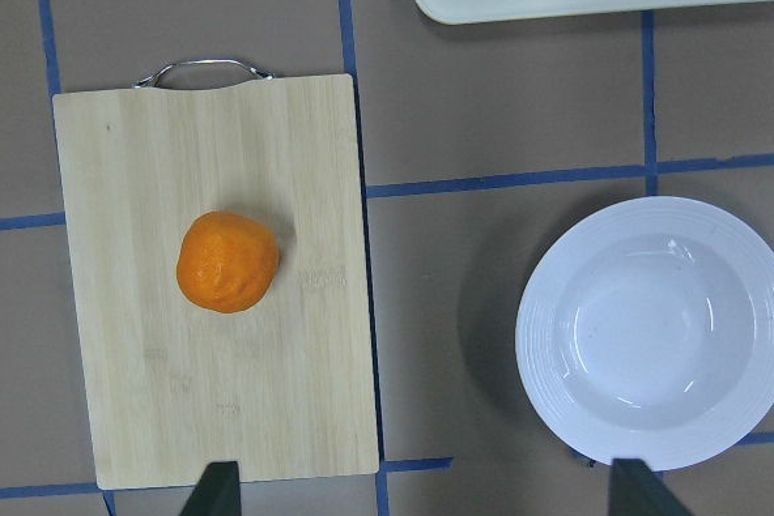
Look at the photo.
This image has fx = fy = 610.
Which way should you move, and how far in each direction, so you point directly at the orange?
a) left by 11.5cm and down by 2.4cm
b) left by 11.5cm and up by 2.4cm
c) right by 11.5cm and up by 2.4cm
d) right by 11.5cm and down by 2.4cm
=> b)
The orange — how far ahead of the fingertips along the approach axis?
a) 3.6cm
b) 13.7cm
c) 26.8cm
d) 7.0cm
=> c)
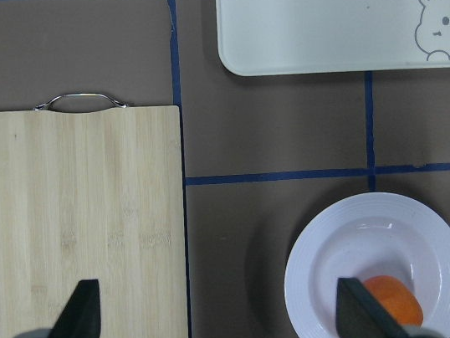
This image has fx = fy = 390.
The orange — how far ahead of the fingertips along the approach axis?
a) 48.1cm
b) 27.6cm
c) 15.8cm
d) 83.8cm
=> b)
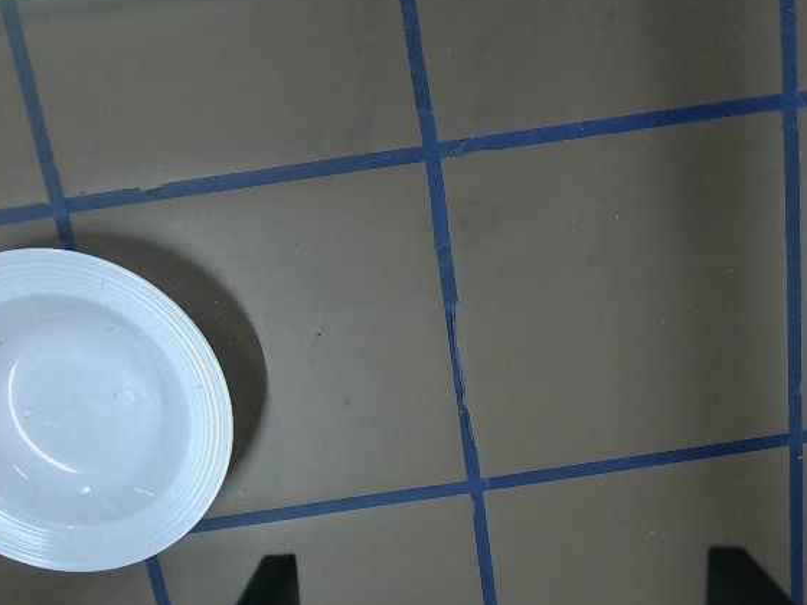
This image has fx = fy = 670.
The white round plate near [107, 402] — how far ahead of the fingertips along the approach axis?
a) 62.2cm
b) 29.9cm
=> b)
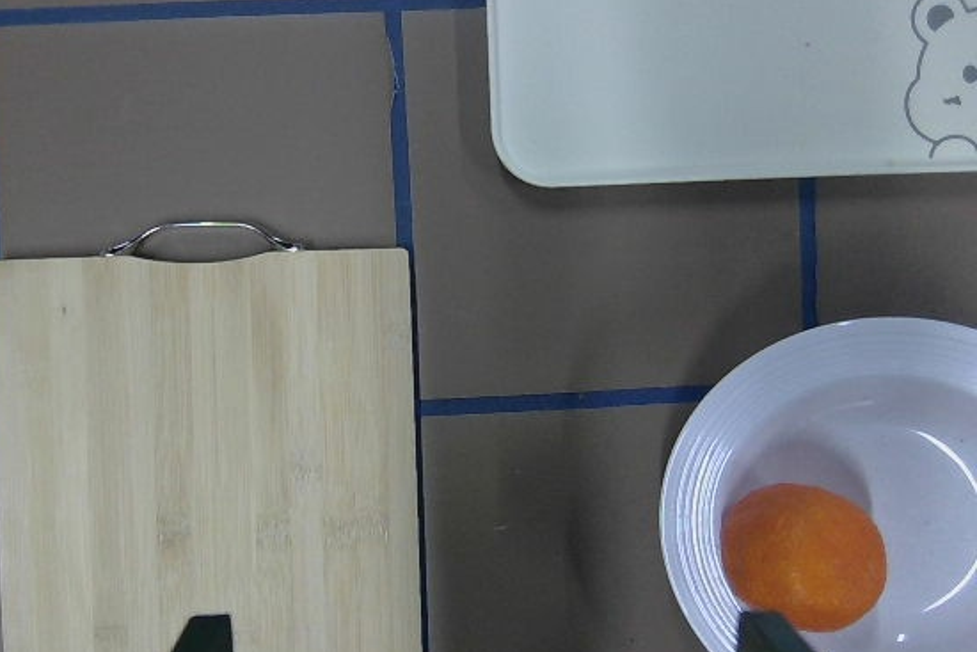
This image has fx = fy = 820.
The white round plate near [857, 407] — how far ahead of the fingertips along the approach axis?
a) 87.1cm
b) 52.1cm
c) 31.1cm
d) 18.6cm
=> c)
